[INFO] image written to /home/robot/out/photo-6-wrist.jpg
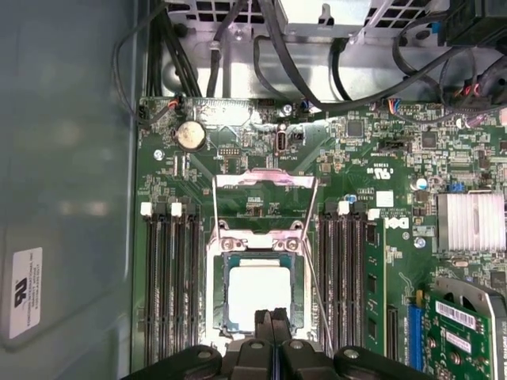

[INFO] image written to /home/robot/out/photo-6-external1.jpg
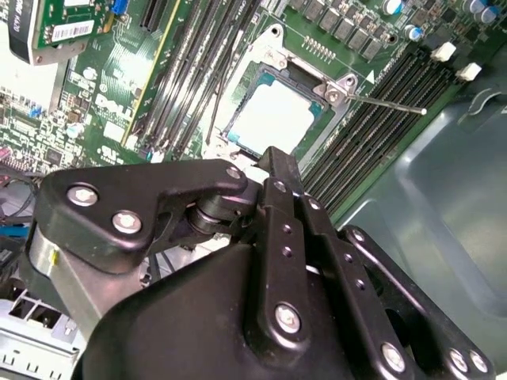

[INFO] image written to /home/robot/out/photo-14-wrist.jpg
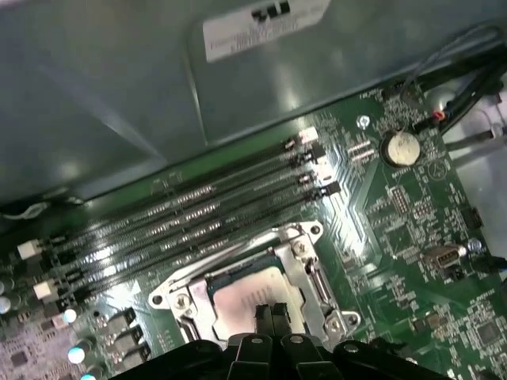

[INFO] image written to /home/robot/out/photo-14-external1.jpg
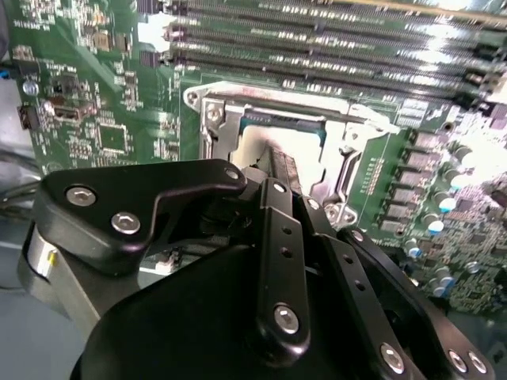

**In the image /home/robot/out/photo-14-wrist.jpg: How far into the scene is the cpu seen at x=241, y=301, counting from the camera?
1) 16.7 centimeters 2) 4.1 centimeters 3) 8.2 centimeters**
1

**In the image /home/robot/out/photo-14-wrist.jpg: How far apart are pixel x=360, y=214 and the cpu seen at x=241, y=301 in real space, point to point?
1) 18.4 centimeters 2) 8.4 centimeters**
2

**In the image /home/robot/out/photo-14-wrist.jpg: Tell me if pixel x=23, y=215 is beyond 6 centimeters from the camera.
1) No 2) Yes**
2

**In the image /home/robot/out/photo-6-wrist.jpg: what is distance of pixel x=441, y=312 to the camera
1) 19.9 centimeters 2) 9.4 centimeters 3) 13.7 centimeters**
1

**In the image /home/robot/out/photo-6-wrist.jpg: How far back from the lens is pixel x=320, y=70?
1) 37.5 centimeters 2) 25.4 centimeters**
2

